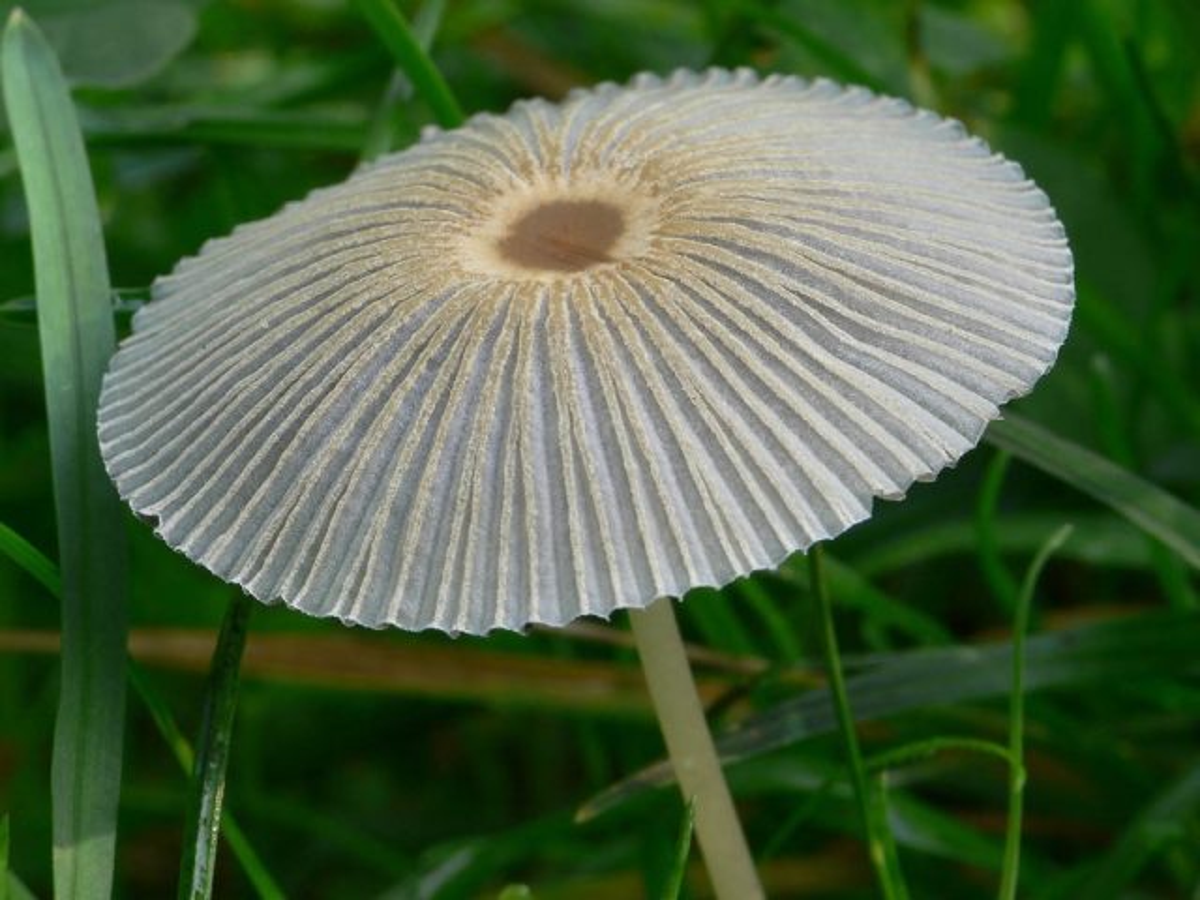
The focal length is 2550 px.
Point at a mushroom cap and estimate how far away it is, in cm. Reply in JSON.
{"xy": [587, 355], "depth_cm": 6.4}
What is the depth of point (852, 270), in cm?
6.6
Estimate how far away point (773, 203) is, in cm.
6.8
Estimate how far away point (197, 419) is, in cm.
6.7
